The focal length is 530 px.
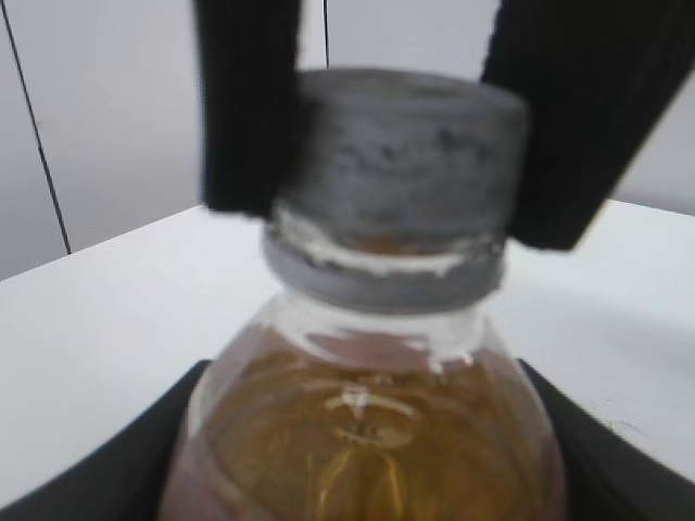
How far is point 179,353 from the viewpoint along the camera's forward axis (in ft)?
1.110

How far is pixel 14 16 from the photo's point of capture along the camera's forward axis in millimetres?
510

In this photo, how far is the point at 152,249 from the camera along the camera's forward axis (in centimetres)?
47.5

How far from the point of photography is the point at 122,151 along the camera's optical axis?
62.7cm

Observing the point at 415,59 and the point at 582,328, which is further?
the point at 415,59

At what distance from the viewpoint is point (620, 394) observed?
0.944ft

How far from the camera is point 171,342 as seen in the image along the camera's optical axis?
0.349 m

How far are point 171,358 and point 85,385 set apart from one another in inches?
1.90

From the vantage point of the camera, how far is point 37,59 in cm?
53.4

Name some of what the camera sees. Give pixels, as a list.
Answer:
- cap (404, 152)

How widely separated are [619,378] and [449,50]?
0.441 meters

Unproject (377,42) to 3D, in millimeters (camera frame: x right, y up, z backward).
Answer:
(39, 259, -694)

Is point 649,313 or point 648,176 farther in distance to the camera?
point 648,176

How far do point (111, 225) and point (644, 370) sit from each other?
0.580 metres

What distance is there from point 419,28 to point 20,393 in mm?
554

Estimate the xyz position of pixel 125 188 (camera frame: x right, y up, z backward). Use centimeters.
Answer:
(-26.7, 6.6, -64.8)

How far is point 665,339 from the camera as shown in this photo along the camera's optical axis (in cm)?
33.0
